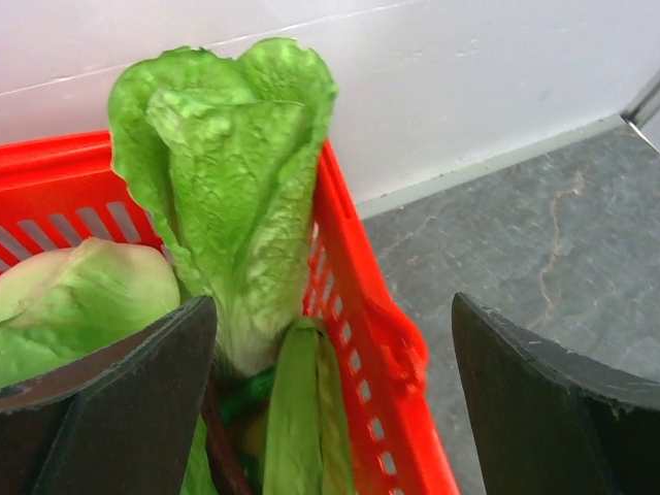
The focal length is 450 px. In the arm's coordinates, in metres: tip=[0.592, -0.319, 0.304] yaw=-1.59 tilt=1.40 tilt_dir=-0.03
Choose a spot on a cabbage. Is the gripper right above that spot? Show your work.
Cabbage: at (220, 119)
Where the gripper would land: (319, 375)
Offset right in the picture ≈ -0.042 m
Offset up in the picture ≈ 0.063 m
Picture right, in the arm's axes = (cos(yaw), sin(yaw)) = (cos(-1.59), sin(-1.59)) = (-0.019, -1.000)
Picture up, in the arm's axes = (-sin(yaw), cos(yaw)) = (1.000, -0.019)
Move = offset right × picture right + offset up × picture up = -0.042 × (-0.019, -1.000) + 0.063 × (1.000, -0.019) = (0.064, 0.041) m
Goal = tip + move = (0.592, -0.319) + (0.064, 0.041) = (0.656, -0.278) m
Distance to move = √(0.064² + 0.041²) = 0.076 m
Lined up (within 0.02 m)? 0.076 ≥ 0.02, so no
